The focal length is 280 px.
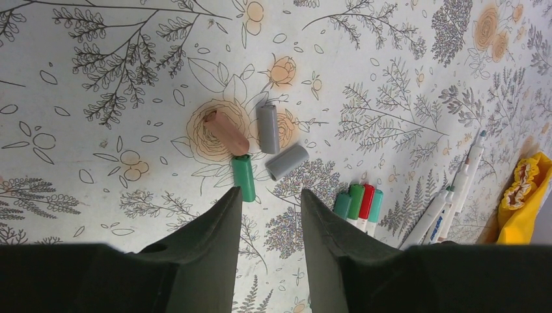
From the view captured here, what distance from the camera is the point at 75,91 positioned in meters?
0.129

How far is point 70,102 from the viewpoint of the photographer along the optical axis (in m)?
0.129

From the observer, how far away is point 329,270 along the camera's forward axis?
71 mm

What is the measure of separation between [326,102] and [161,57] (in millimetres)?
114

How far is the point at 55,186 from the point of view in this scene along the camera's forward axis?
137 mm

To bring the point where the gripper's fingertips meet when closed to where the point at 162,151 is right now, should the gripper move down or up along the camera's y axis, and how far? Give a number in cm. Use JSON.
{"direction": "up", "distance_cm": 2.3}

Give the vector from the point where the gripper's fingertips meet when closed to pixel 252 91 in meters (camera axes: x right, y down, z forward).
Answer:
(-0.013, -0.061, 0.024)

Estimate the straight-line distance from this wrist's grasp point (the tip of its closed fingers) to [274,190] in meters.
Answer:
0.058

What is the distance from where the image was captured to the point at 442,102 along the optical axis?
0.279 m

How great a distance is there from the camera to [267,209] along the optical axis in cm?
21.0

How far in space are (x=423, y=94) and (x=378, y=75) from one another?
66 millimetres

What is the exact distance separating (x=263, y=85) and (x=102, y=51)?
3.41 inches

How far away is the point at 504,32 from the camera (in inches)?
11.59

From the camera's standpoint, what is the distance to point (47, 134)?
0.129 m

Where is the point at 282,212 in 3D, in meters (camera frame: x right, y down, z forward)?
(0.004, 0.041, 0.219)

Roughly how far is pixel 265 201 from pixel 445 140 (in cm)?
22.2

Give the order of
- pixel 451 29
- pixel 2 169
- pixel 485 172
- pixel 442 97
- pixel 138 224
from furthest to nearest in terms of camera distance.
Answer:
pixel 485 172, pixel 442 97, pixel 451 29, pixel 138 224, pixel 2 169

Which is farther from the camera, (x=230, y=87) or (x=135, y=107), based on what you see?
(x=230, y=87)

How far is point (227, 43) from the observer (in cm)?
15.6

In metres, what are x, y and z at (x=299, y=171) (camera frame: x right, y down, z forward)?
(0.016, 0.009, 0.213)

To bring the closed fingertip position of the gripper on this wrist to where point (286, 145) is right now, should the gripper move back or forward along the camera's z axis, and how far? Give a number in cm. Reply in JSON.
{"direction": "forward", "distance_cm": 5.0}

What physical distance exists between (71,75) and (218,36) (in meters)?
0.073

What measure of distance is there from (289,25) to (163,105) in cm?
8.9

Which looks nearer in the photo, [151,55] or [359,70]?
[151,55]

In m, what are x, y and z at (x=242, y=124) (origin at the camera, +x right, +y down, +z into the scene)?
(-0.022, -0.022, 0.176)

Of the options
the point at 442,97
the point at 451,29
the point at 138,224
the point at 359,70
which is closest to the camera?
the point at 138,224

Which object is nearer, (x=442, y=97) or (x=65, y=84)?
(x=65, y=84)
